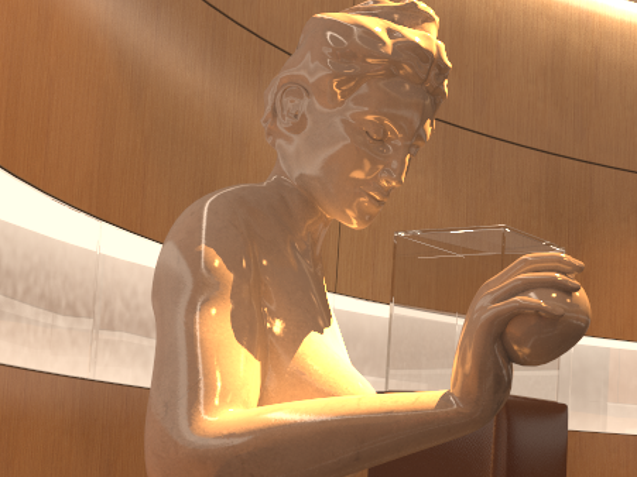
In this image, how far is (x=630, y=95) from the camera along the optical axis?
5.45 meters

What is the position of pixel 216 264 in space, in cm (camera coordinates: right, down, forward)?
(-10, 3, 129)

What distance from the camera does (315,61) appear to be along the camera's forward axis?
1439mm

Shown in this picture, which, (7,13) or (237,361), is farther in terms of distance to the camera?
(7,13)

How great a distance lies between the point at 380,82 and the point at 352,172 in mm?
107

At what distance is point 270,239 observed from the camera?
4.58 ft

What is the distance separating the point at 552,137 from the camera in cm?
523

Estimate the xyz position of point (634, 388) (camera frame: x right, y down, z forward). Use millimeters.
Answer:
(1362, 645, 5273)

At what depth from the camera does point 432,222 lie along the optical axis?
478cm

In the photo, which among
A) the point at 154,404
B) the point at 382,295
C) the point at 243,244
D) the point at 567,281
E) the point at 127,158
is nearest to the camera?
the point at 567,281

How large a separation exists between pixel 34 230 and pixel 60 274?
0.56ft

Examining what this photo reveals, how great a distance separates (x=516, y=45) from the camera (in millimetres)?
5166

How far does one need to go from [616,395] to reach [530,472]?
171cm

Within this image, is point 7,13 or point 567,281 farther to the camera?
point 7,13

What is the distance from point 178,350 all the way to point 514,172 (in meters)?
3.97

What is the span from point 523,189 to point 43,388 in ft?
8.75

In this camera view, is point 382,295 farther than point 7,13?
Yes

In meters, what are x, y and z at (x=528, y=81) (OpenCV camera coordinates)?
(0.87, -0.65, 5.19)

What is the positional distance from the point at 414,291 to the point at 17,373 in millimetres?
1402

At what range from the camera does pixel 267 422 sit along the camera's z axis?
1178mm

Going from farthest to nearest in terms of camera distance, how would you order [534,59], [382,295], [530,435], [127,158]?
[534,59] → [382,295] → [530,435] → [127,158]

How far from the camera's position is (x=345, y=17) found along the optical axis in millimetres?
1452

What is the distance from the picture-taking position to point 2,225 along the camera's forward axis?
108 inches
